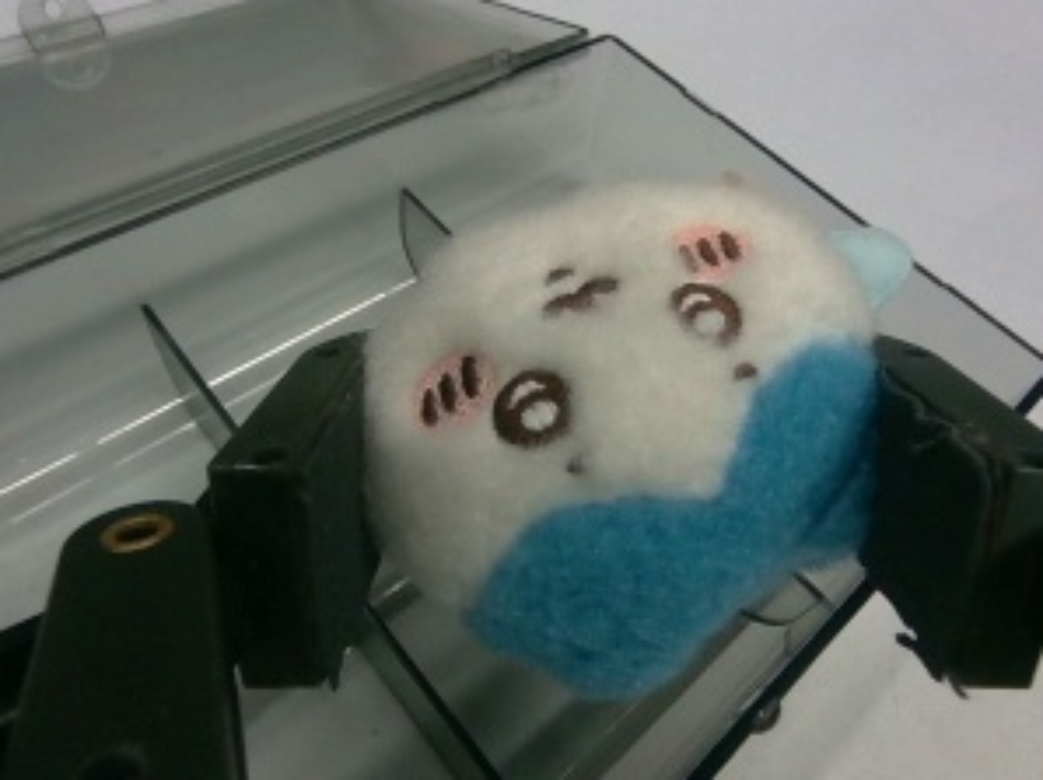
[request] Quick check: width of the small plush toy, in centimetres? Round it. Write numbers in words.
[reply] six centimetres
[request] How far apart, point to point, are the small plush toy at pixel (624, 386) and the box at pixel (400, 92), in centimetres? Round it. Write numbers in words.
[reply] twelve centimetres
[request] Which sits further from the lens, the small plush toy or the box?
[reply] the box
